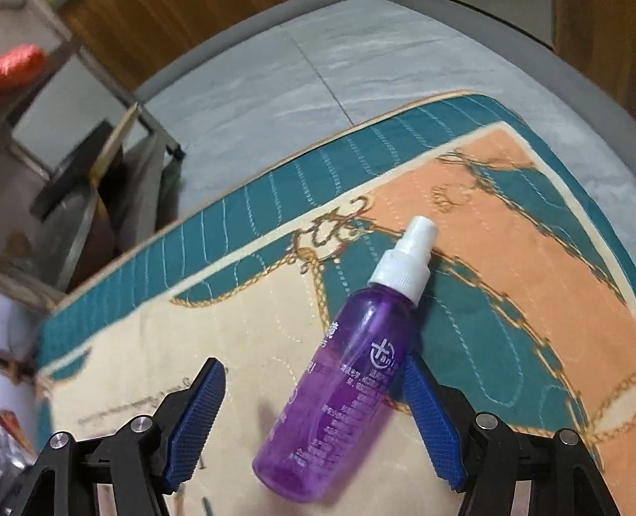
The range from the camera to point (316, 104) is 0.645 m.
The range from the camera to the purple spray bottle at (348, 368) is 0.102 m.
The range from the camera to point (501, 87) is 0.493 m.
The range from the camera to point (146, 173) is 0.556 m.
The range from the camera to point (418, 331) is 0.127 m.
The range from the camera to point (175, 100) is 1.032 m.
